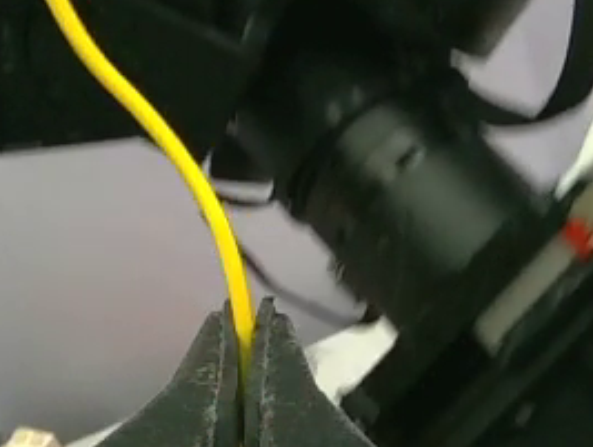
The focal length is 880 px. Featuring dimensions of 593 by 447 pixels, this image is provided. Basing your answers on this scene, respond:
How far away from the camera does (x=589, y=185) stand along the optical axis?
7.40 inches

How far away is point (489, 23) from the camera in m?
0.23

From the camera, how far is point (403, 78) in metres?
0.24

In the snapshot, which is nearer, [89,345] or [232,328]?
[232,328]

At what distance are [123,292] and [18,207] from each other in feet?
0.36

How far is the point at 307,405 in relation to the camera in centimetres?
10.2

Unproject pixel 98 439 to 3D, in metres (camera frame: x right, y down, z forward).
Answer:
(-0.163, 0.178, 0.719)

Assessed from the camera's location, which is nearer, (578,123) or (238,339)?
(238,339)

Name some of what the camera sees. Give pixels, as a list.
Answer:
- yellow cable (225, 241)

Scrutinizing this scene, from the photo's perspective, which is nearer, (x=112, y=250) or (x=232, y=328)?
(x=232, y=328)

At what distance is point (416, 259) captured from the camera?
220mm

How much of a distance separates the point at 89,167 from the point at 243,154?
399 mm

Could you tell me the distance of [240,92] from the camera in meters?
0.23

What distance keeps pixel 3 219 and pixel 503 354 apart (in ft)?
1.70

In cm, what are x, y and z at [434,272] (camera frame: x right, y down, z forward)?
(3.4, 1.2, 21.6)

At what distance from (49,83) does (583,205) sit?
135mm

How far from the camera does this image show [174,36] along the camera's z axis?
0.711 feet

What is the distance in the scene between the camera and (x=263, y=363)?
11.8 centimetres
